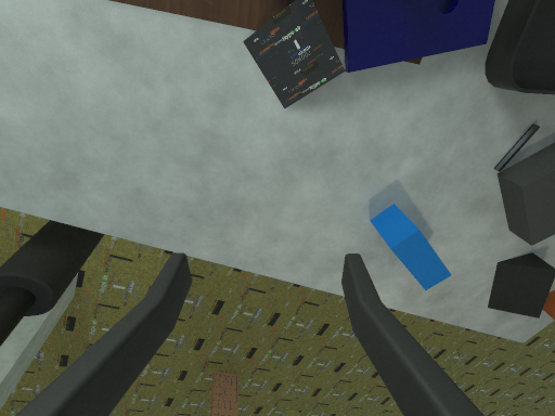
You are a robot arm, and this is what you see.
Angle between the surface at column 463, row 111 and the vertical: 90°
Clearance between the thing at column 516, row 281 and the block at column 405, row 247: 16.8 cm
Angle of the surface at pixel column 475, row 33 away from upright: 90°
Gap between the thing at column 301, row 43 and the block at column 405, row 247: 21.2 cm
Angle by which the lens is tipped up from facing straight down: 31°
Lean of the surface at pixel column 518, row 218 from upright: 0°
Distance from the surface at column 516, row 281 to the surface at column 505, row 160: 27.1 cm
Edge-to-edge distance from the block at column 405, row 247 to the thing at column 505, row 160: 14.1 cm
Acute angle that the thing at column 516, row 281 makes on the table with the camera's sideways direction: 75°
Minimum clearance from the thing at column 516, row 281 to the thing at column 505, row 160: 20.9 cm
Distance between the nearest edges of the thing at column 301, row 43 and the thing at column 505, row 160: 28.2 cm
